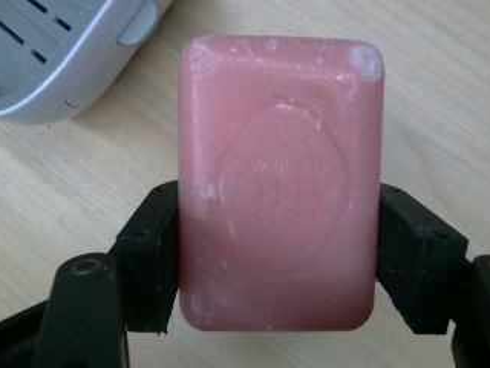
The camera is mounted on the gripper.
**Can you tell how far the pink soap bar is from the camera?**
I'd say 77 mm.

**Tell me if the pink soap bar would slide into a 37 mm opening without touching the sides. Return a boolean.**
False

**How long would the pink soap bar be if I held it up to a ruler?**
Approximately 71 mm.

